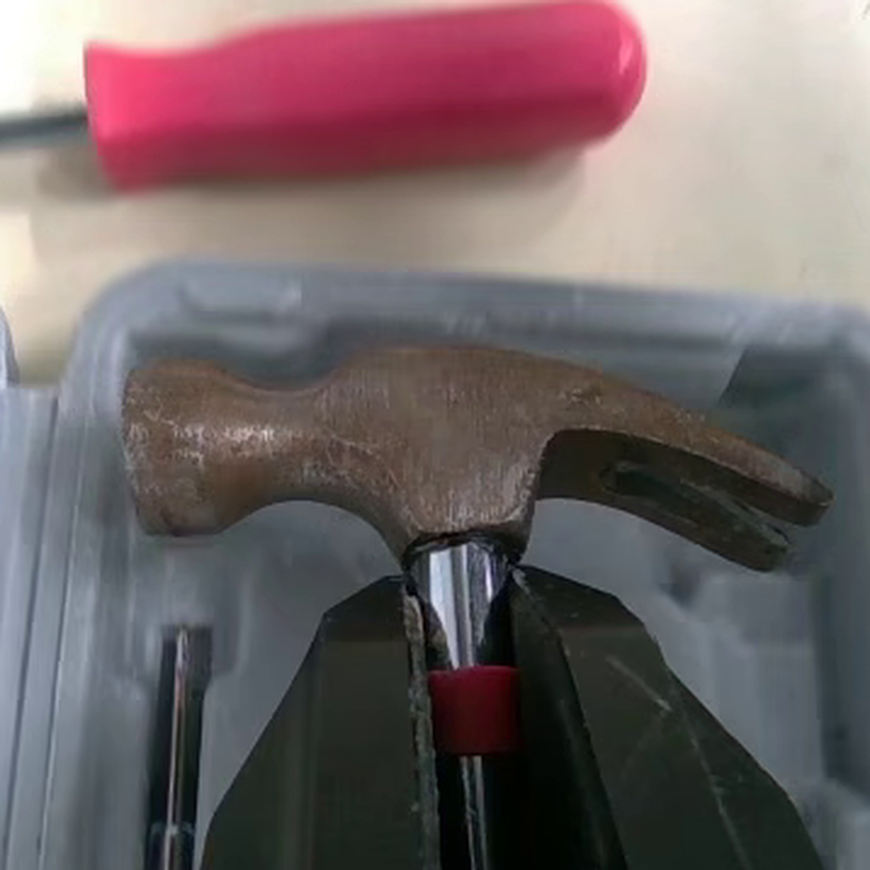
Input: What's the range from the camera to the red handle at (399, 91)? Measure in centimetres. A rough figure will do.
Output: 15 centimetres.
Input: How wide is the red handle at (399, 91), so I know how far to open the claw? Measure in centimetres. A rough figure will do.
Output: 2 centimetres.
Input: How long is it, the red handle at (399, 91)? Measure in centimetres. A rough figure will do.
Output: 9 centimetres.
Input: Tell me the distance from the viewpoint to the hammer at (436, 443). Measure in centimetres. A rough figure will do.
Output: 10 centimetres.
